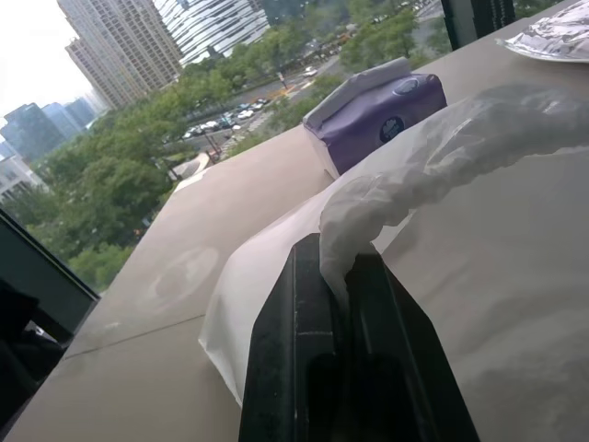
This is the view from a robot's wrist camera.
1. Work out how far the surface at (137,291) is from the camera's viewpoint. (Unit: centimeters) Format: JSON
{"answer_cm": 46.8}
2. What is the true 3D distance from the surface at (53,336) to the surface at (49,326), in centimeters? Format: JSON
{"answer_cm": 2.6}
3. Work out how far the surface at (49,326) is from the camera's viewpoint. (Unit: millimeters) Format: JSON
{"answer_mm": 831}
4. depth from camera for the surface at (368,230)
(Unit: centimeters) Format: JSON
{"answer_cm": 7.0}
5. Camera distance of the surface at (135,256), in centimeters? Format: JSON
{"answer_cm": 58.3}
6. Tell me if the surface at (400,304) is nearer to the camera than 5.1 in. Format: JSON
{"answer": true}
